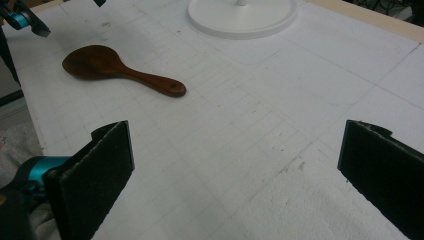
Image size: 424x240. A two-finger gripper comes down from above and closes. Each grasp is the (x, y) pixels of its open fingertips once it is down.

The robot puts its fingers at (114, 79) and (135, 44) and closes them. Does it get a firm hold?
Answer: No

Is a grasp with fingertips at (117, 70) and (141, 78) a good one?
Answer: No

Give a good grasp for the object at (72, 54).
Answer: [[96, 85], [120, 49]]

